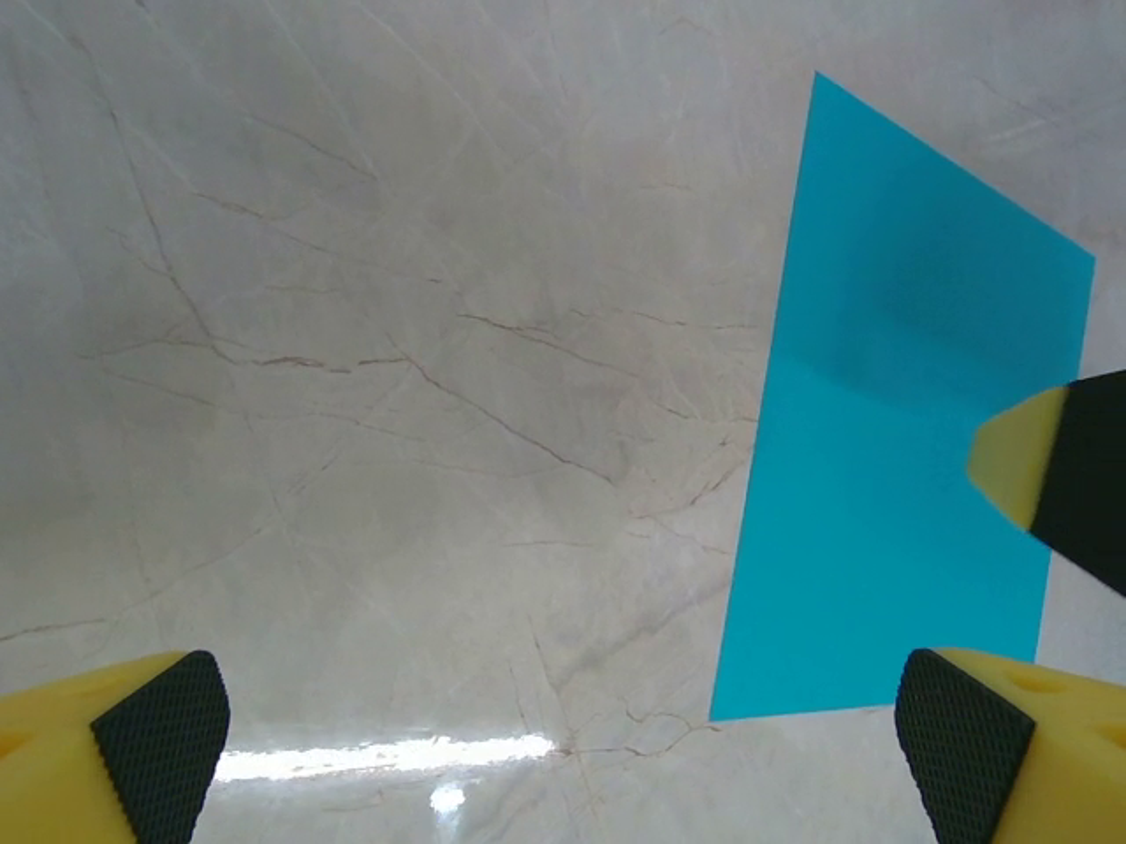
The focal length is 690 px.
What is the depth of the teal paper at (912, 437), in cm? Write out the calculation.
Actual size ≈ 18.8 cm
Edge pixels: (869, 704), (957, 168)
Apparent size = sqrt((957 - 869)^2 + (704 - 168)^2) = 543 px
Distance = focal length * actual size / apparent size = 690 * 18.8 / 543 = 23.9 cm
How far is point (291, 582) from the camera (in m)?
0.13
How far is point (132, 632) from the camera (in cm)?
12.0
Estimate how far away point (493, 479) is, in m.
0.15
